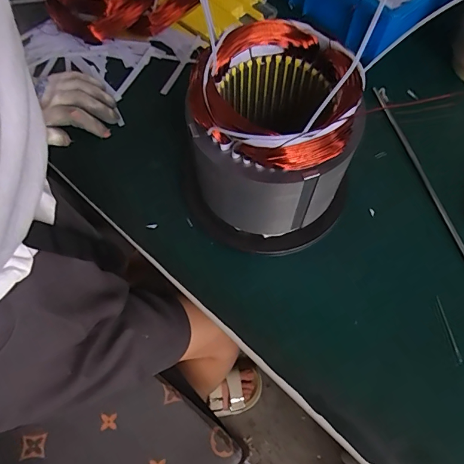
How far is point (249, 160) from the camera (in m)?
0.32
